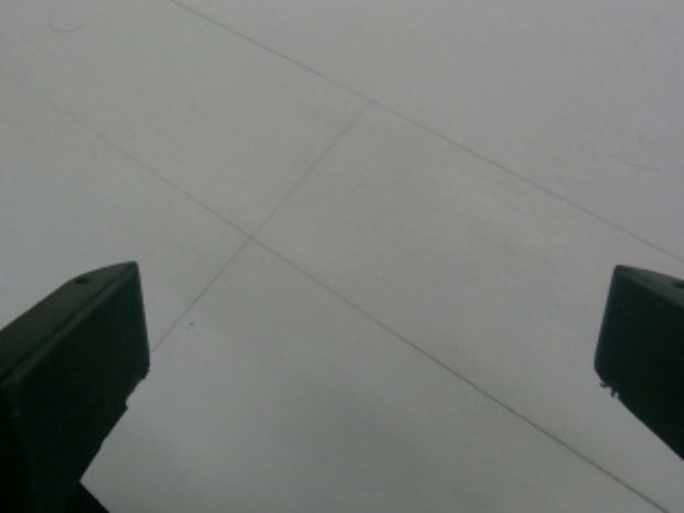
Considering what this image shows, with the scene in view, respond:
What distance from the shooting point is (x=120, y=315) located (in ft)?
0.26

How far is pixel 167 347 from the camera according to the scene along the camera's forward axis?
182 millimetres

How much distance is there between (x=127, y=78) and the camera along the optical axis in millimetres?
240

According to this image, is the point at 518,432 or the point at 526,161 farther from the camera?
the point at 526,161

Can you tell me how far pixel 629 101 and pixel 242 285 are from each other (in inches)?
8.13

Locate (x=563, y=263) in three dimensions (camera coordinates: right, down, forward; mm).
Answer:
(92, 3, 197)

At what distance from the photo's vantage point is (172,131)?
0.740ft

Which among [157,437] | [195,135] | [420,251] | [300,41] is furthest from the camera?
[300,41]

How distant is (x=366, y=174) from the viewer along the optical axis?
0.705ft

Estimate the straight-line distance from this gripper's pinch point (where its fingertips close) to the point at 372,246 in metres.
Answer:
0.09

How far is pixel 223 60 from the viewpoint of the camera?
24.4cm

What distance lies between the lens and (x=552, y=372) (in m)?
0.18

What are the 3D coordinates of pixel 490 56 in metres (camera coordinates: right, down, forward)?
(0.077, -0.104, 0.244)

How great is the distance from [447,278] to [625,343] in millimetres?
105

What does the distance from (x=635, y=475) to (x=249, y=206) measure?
0.18m

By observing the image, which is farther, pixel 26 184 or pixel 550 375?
pixel 26 184

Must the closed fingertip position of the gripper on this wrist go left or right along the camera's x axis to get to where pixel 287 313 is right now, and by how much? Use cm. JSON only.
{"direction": "left", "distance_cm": 2.7}

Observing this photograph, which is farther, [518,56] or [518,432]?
[518,56]

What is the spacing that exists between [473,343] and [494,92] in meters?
0.13

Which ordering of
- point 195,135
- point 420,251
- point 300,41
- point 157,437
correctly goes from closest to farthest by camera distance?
point 157,437, point 420,251, point 195,135, point 300,41

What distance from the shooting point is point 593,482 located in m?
0.16

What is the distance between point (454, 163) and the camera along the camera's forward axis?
8.53 inches

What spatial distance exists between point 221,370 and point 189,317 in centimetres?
2.6

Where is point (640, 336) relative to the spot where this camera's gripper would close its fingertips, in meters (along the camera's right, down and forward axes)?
(0.049, 0.008, -0.027)

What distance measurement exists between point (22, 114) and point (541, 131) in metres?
0.26

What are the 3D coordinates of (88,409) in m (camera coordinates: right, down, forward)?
(-0.039, 0.023, 0.069)

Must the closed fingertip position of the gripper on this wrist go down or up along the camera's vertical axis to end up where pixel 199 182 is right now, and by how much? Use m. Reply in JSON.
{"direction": "up", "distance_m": 0.041}
